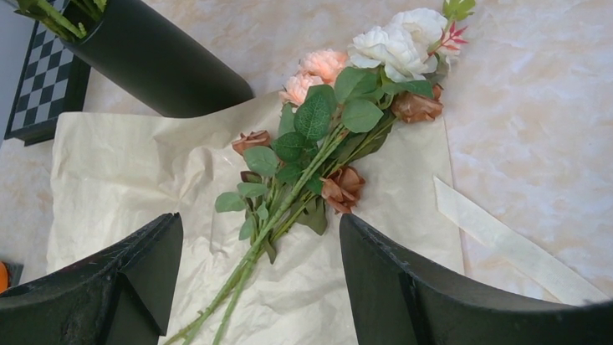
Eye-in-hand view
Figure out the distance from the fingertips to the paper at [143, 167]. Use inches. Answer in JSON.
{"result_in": 13.2}
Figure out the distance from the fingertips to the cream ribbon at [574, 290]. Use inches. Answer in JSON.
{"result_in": 10.8}
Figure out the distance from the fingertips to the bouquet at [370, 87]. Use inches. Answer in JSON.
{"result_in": 8.9}
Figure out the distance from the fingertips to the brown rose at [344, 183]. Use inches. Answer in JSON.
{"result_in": 8.6}
